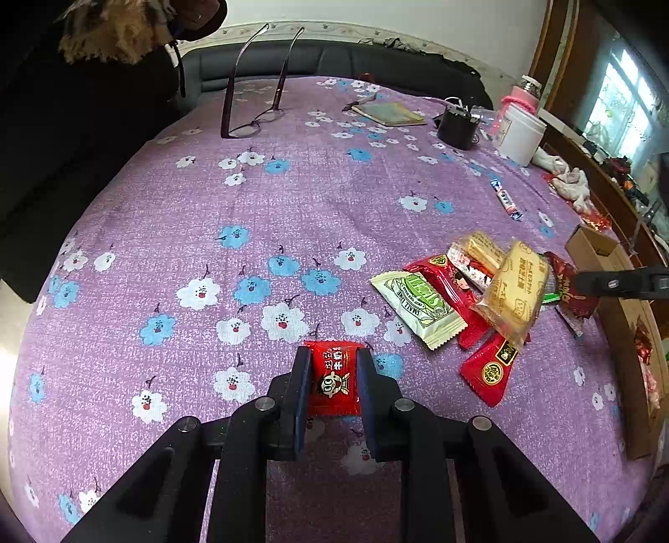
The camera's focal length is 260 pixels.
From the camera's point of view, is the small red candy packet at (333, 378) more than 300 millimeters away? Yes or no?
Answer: No.
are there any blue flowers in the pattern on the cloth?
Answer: yes, blue and white ones
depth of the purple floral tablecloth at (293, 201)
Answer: Roughly 195 millimeters.
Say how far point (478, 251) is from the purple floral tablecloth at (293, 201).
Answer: Roughly 148 millimeters.
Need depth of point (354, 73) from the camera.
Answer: Roughly 971 millimeters.
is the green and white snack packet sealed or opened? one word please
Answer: sealed
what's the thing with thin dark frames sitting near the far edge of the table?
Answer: it's a pair of glasses.
